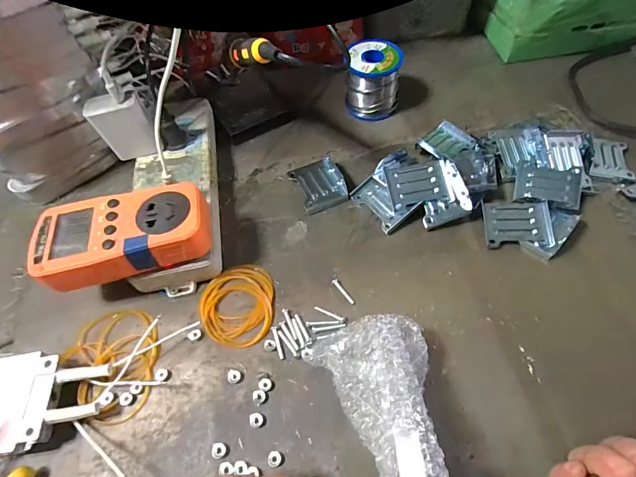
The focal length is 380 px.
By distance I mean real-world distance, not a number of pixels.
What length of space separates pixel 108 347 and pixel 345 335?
197mm

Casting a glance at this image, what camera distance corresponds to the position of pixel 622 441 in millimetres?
199

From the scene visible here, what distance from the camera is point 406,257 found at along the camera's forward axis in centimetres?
34.4

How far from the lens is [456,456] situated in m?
0.247

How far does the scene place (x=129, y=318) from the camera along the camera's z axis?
1.079 feet

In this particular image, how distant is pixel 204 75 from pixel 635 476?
538 millimetres

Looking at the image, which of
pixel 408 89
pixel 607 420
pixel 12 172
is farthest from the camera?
pixel 408 89

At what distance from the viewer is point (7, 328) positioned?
1.111 ft

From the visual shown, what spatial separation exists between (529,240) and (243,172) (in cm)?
29.7

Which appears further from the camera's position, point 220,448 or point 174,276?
point 174,276

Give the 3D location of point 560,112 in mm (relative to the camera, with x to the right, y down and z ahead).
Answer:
(290, -150, 427)

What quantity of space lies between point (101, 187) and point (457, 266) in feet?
1.246

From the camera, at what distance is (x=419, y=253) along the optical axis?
1.134ft

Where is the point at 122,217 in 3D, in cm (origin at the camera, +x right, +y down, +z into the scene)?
(-15.3, -1.6, 30.9)

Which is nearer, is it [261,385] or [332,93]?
[261,385]

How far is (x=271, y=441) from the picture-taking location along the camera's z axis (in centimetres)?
27.0

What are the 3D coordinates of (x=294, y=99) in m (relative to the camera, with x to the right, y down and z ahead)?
(-0.028, -0.173, 0.472)

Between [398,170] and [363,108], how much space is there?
0.451ft

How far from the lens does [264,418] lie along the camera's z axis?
0.277m

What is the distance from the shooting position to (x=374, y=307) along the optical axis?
12.50 inches

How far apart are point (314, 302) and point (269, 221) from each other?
98 mm

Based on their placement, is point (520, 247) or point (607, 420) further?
point (520, 247)

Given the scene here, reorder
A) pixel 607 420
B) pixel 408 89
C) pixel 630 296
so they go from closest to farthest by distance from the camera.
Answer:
1. pixel 607 420
2. pixel 630 296
3. pixel 408 89
